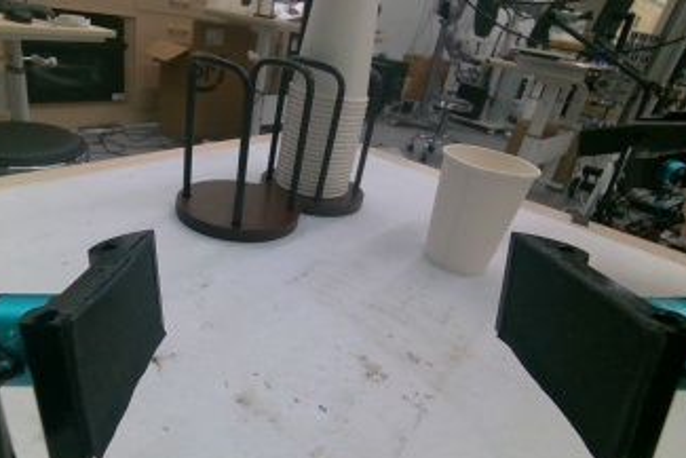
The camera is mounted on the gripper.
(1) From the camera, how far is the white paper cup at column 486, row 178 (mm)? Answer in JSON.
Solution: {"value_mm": 327}
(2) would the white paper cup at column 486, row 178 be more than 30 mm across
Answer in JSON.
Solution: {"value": true}
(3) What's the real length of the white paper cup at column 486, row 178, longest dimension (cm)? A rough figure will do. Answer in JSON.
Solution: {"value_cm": 11}
